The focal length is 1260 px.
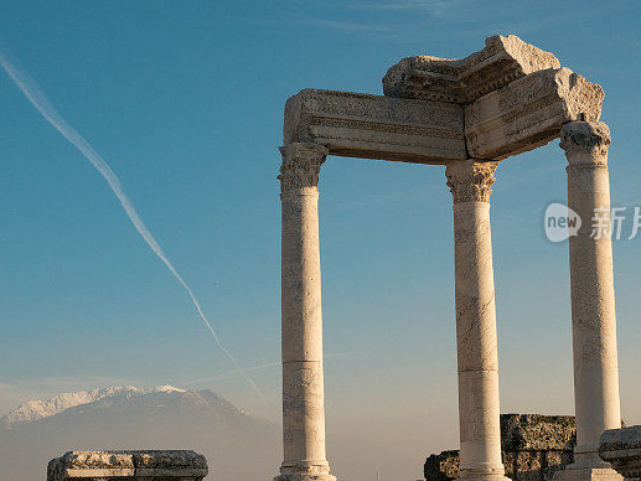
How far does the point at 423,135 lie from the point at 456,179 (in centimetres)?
119

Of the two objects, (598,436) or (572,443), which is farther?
(572,443)

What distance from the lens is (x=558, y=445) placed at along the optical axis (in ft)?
95.1

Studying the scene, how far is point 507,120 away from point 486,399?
5454mm

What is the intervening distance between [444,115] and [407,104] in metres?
0.96

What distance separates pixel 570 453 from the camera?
95.1 ft

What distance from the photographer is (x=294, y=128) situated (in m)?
23.7

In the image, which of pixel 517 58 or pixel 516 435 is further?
pixel 516 435

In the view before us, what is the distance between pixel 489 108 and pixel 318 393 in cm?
663

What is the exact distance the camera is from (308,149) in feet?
76.8

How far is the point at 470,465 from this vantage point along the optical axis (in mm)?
24167

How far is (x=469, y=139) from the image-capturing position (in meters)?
25.5

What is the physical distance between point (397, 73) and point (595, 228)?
5.34 m

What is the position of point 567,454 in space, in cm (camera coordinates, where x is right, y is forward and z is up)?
(569, 2900, -493)

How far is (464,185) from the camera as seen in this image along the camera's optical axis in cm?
2535

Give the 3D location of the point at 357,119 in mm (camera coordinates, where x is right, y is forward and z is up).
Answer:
(716, 24124, 2328)

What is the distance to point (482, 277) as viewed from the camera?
2501 centimetres

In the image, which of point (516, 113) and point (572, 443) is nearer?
point (516, 113)

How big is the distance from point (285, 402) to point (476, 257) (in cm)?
510

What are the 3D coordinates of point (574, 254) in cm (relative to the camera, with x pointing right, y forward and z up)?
(453, 2237, -25)

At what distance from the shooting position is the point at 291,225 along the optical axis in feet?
76.6
